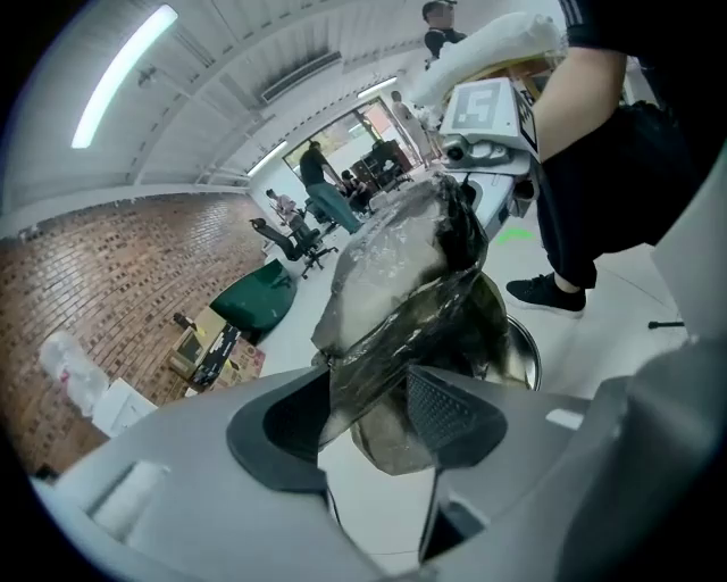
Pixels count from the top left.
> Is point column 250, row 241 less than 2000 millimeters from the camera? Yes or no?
no
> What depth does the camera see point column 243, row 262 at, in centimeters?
252.9
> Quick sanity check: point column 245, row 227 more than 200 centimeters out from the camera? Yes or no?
yes
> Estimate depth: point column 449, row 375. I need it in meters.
0.072
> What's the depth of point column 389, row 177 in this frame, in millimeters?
3696
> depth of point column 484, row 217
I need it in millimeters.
138
